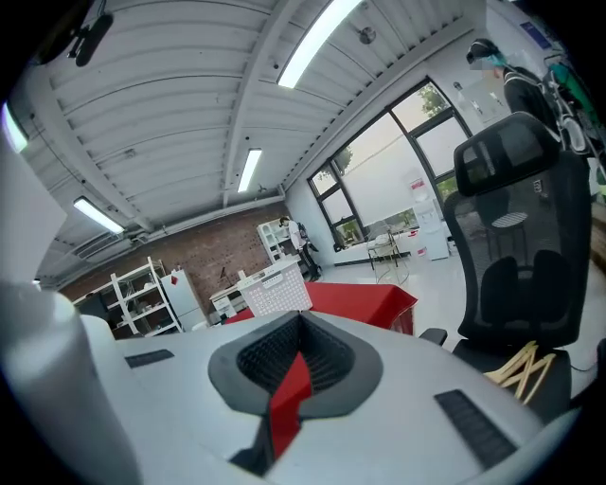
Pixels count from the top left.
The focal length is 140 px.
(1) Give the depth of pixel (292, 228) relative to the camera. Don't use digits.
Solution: three hundred sixty-two centimetres
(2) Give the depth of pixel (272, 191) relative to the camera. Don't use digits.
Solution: four hundred fifty-five centimetres
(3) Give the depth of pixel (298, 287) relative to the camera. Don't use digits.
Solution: fifty-seven centimetres
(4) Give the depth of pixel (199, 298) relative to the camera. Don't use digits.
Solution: two hundred eighty-five centimetres
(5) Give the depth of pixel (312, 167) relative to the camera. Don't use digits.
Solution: three hundred forty-two centimetres
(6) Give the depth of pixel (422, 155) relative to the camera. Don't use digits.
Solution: one hundred seventy-two centimetres
